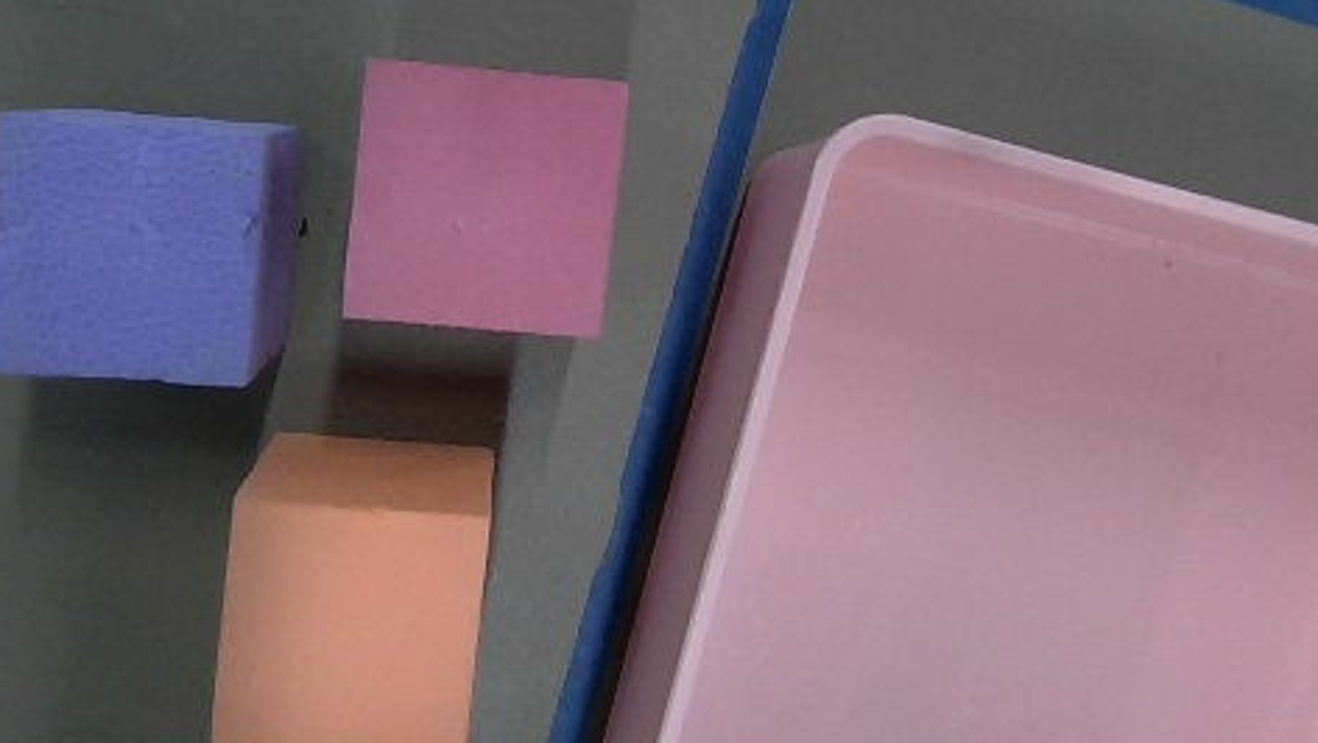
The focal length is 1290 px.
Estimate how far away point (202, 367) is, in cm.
29.1
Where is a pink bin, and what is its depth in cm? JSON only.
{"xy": [1040, 523], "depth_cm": 37.2}
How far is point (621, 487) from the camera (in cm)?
36.3
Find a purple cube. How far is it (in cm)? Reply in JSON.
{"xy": [143, 249], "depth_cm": 28.9}
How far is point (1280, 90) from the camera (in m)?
0.370
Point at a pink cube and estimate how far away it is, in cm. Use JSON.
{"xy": [487, 196], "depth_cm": 29.4}
